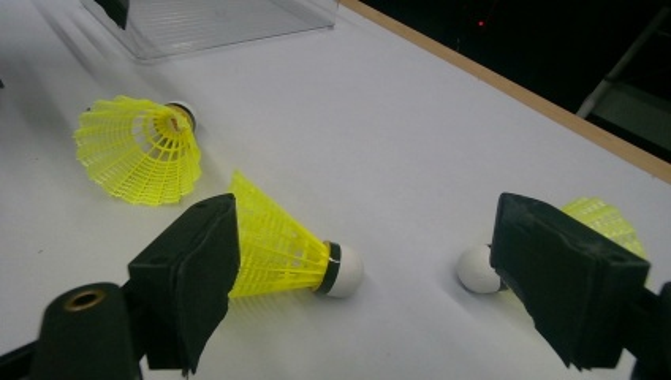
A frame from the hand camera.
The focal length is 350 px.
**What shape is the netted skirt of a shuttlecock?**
It is shaped like a cone that flares out at the open end.

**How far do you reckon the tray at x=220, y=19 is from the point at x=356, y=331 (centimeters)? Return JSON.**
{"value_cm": 39.2}

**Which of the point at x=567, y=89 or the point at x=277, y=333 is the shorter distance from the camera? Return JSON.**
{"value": "point at x=277, y=333"}

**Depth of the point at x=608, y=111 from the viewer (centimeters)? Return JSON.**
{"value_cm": 139.0}

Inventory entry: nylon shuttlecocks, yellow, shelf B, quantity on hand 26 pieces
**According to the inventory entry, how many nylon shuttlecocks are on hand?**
26 pieces

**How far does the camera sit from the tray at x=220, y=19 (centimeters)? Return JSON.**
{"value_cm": 40.9}

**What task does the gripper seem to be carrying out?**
Picking up shuttlecocks, most likely

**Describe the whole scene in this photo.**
Three yellow shuttlecocks with white tips lie on a white surface, partly hidden by the dark gripper fingers in the foreground. A clear plastic tray sits near the top left, and a wood-colored edge runs along the far side of the surface. The area beyond that edge is mostly dark.

